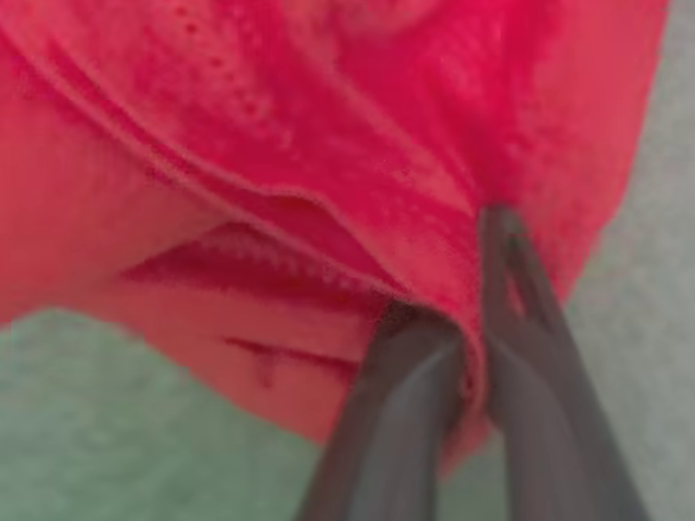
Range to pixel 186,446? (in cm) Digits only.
9.4
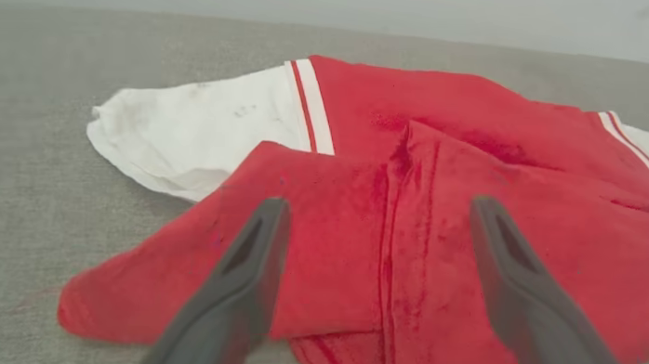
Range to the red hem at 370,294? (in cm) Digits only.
19.6
